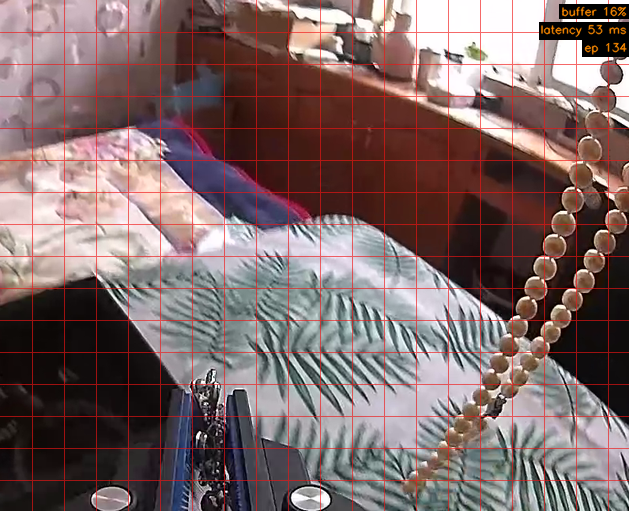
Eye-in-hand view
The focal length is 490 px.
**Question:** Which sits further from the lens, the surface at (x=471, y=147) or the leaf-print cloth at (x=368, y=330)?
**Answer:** the surface at (x=471, y=147)

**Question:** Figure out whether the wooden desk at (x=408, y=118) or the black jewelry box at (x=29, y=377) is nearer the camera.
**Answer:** the black jewelry box

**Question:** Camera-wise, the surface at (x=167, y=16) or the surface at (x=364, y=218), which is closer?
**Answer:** the surface at (x=364, y=218)

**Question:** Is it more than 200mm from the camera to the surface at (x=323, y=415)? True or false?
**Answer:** true

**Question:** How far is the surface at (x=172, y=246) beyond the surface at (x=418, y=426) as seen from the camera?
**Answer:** 626mm

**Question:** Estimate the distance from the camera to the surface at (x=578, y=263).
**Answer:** 749mm

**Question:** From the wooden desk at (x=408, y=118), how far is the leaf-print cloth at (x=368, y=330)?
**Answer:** 1174mm

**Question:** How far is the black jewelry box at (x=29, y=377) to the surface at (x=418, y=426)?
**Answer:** 255mm

